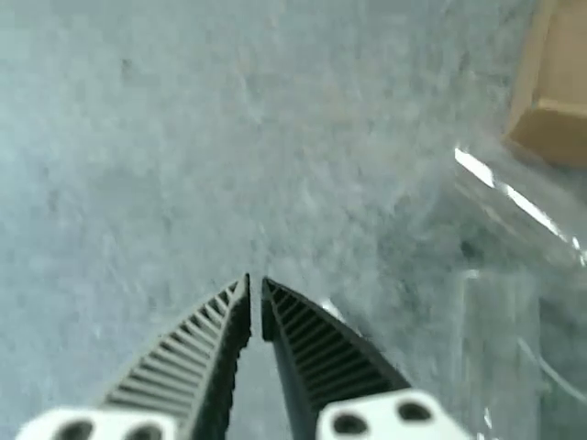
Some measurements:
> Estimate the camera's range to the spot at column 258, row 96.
~0.305 m
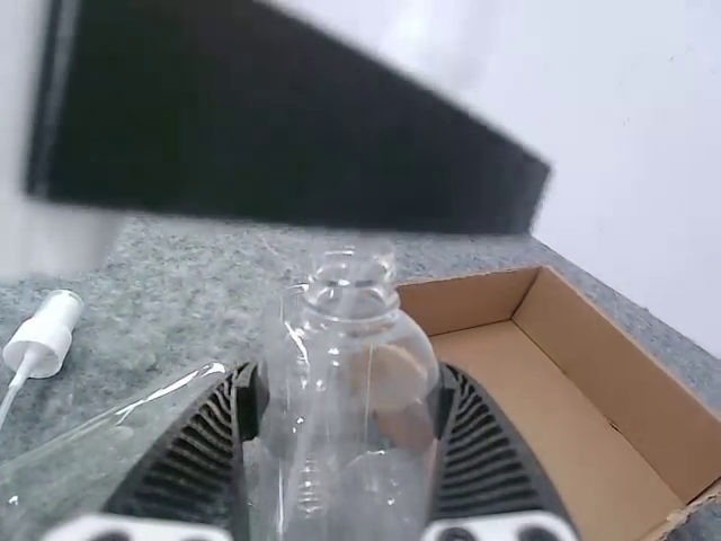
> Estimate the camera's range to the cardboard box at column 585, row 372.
~0.315 m
